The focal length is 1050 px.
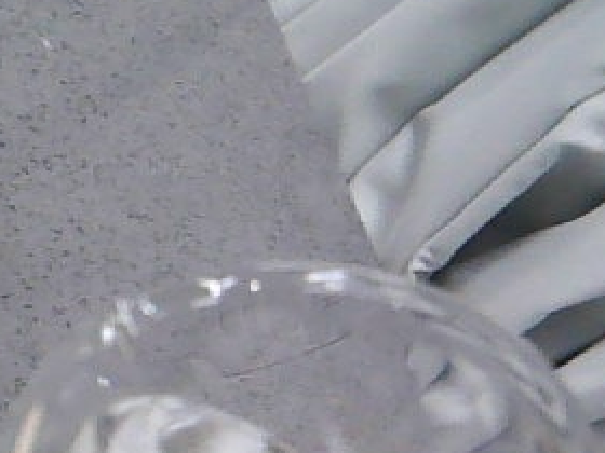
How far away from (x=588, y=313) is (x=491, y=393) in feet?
1.414

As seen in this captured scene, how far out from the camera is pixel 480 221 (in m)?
0.533

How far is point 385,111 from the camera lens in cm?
58.1

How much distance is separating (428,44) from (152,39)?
0.147m

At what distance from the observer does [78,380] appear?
0.348 feet

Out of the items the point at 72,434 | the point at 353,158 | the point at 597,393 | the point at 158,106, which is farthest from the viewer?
the point at 353,158

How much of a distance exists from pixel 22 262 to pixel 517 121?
0.258 metres

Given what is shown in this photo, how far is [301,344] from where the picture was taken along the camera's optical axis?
0.115m

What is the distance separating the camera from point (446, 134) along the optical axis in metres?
0.555

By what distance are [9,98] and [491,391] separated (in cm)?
32.7

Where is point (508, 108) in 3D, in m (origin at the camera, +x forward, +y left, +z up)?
(0.525, -0.102, 0.058)

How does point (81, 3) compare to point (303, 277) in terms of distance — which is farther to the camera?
point (81, 3)

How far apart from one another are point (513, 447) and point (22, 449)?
4.9cm

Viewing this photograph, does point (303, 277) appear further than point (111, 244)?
No

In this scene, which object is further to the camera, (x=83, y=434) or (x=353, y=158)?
(x=353, y=158)

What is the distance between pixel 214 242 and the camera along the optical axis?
46.8 centimetres

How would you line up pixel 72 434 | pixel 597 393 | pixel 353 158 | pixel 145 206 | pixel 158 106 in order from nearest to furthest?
pixel 72 434 < pixel 145 206 < pixel 158 106 < pixel 597 393 < pixel 353 158

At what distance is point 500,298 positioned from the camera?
0.536m

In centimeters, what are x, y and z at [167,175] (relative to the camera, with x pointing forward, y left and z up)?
(46.1, 5.9, 2.2)

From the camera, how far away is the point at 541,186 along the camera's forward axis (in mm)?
518

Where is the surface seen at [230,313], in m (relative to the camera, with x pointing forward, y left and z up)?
(0.114, 0.008, -0.009)

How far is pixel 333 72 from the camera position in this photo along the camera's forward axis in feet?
1.920
